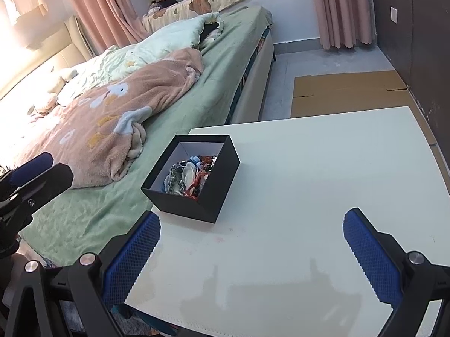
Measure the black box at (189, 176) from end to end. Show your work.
Actual span: about 13.4 cm
Edge pixels: (174, 214), (207, 135)
Span in pixels = sqrt((207 - 174)^2 + (214 - 135)^2) = 86 px
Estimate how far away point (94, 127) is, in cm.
47.9
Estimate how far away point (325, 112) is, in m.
1.12
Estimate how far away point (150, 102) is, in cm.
58.0
